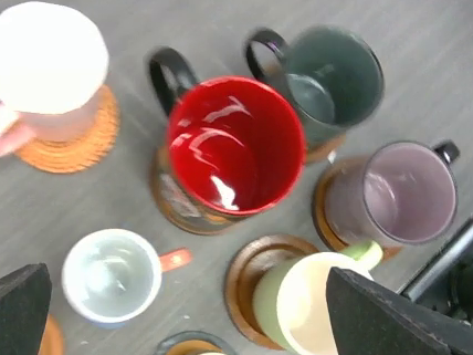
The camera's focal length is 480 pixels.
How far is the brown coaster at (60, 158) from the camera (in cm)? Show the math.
Physical size ≈ 9.1 cm
Edges: (40, 168), (118, 110)
Size in pixels = sqrt((118 - 40)^2 + (168 - 110)^2) = 97 px
Depth = focal length * physical size / size in pixels = 480 * 9.1 / 97 = 45.0 cm
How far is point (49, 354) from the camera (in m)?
0.414
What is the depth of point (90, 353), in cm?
42.7
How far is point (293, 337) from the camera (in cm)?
35.8
